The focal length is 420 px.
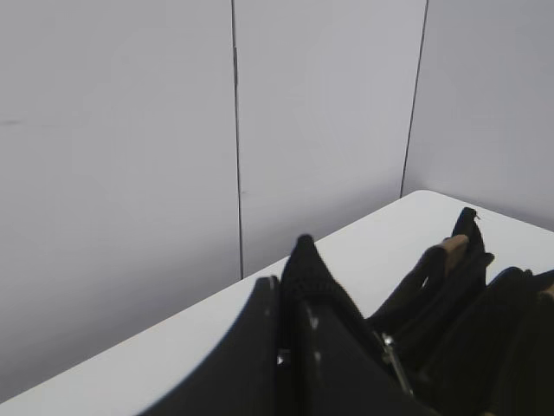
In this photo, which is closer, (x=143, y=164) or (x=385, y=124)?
(x=143, y=164)

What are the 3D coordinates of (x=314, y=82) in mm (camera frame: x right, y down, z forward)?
(52, -170, 638)

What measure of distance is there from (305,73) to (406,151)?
36.6 centimetres

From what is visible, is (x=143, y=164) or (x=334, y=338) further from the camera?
(x=143, y=164)

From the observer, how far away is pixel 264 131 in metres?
0.599

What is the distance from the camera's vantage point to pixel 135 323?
55.7 cm

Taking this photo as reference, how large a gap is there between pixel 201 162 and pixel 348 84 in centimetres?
29.5

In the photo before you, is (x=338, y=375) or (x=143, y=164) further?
(x=143, y=164)

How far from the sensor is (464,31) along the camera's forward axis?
0.751 m

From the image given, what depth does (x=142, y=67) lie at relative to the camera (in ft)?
1.481

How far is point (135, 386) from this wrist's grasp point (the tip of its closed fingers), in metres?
0.360

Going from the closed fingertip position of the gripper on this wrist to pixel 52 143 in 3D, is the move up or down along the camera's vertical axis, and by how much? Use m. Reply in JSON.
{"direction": "up", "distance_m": 0.083}

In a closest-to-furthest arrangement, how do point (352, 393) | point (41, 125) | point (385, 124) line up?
1. point (352, 393)
2. point (41, 125)
3. point (385, 124)

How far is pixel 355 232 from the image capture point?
685 millimetres

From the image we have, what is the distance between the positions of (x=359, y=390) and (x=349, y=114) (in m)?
0.681

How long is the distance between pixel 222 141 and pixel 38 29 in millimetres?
235

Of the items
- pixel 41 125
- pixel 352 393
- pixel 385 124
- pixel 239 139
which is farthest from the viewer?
pixel 385 124

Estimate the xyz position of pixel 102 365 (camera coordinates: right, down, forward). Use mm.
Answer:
(-181, 173, 438)

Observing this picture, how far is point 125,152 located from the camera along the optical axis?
1.530 feet

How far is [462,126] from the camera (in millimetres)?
802

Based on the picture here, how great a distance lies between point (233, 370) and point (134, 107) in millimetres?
431

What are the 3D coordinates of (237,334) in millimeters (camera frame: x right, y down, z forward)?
(-9, 28, 86)

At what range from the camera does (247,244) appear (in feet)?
2.137

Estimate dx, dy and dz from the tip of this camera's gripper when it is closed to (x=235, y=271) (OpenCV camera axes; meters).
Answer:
(-0.071, 0.084, 0.534)

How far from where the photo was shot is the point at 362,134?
0.765m

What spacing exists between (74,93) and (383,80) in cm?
52.3

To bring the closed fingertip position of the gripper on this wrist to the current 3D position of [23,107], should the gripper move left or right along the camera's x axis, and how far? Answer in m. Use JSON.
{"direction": "left", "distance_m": 0.233}
